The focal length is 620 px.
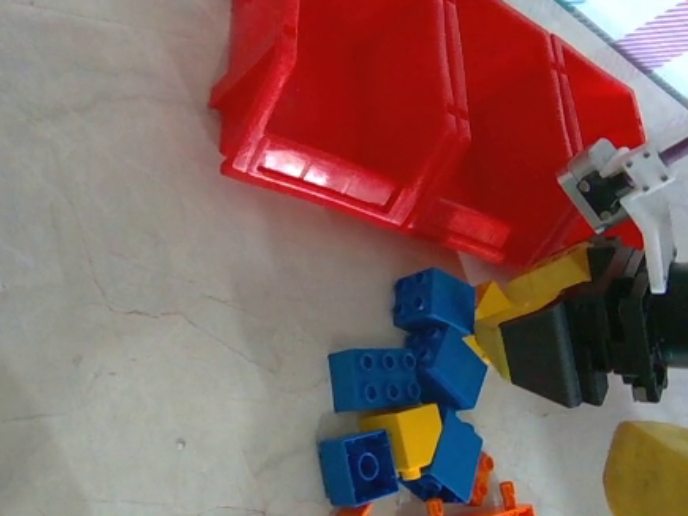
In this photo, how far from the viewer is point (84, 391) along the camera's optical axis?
0.855ft

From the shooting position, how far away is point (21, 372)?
24.6 centimetres

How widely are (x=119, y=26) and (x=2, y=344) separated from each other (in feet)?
0.591

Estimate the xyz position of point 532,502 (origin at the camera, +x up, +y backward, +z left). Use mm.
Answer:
(-160, -429, -123)

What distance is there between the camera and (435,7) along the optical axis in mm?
384

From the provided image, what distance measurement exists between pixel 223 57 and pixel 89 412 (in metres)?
0.217

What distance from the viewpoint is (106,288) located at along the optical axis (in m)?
0.279

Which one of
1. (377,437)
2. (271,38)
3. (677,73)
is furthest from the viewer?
(677,73)

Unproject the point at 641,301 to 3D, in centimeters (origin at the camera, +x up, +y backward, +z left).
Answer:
(-2.0, -31.3, -14.3)

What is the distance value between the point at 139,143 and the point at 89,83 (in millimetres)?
39

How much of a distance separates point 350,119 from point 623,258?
0.187 m

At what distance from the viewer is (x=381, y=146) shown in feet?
1.291

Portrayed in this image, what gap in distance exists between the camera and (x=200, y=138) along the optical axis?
0.336 meters

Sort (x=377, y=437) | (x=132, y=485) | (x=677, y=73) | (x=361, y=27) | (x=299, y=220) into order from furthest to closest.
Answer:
(x=677, y=73) > (x=361, y=27) > (x=299, y=220) > (x=377, y=437) > (x=132, y=485)

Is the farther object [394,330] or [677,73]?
[677,73]

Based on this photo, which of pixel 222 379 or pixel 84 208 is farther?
pixel 222 379

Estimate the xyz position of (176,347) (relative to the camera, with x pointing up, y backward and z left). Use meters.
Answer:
(-0.043, -0.294, 0.080)

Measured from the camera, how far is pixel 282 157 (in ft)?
1.036

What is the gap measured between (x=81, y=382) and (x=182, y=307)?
60 mm

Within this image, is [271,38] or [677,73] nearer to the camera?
[271,38]

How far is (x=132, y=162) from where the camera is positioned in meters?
0.305

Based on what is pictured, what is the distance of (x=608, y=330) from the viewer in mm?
327

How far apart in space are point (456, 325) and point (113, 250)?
0.670ft
